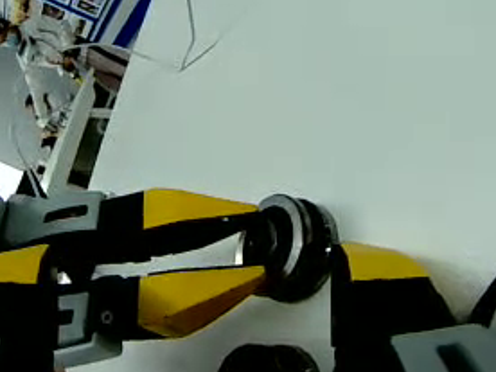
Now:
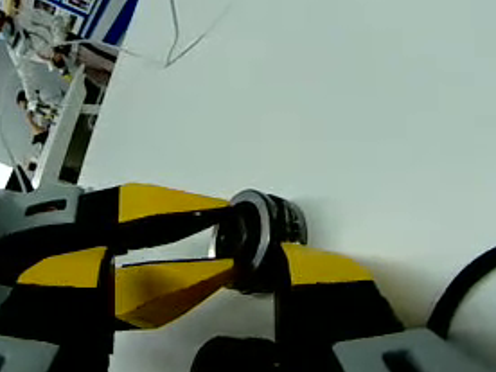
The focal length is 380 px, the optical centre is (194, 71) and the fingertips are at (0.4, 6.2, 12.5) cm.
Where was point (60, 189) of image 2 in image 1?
[79, 195]
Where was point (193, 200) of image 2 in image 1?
[220, 205]
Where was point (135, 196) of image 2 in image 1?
[160, 202]
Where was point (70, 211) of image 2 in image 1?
[92, 217]
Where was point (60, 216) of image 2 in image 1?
[80, 222]
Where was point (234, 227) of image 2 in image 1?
[263, 232]
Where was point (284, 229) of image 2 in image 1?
[315, 234]
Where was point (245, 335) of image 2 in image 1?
[274, 342]
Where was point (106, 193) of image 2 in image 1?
[130, 198]
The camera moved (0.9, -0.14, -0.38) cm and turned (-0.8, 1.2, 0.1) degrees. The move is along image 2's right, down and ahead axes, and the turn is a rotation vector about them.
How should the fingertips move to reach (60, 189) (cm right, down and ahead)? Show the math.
Same point in image 1: (79, 195)
Lens distortion: too large to triangulate
Depth by eye: about 17.3 cm
Right of the camera: about -6.6 cm
Down from the camera: about 5.9 cm
Offset = (right, down, depth) - fingertips = (-6.6, 5.9, 17.3) - (0.4, 6.2, 12.5) = (-7.0, -0.3, 4.8) cm
Between the fingers? no
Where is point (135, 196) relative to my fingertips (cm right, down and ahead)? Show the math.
Same point in image 1: (160, 202)
Lens distortion: too large to triangulate
Depth by eye: about 15.6 cm
Right of the camera: about -2.5 cm
Down from the camera: about 5.4 cm
Offset = (right, down, depth) - fingertips = (-2.5, 5.4, 15.6) - (0.4, 6.2, 12.5) = (-2.9, -0.8, 3.1) cm
Between the fingers? no
